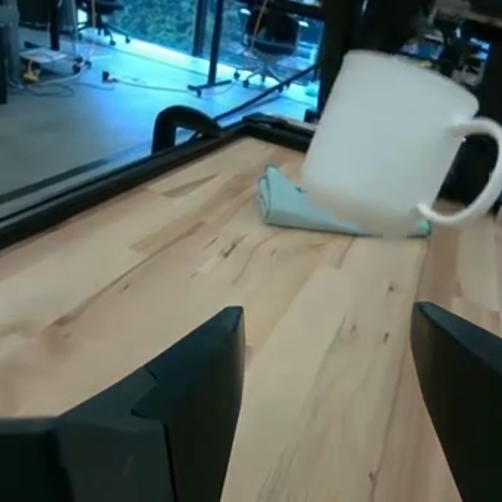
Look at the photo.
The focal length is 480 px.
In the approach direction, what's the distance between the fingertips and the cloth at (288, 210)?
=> 15.9 inches.
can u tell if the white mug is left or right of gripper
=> Right.
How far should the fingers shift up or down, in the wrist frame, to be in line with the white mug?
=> Up: 1.2 inches.
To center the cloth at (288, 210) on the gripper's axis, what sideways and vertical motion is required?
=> Left: 0.2 inches, then down: 3.5 inches.
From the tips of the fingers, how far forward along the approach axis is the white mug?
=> 6.5 inches.
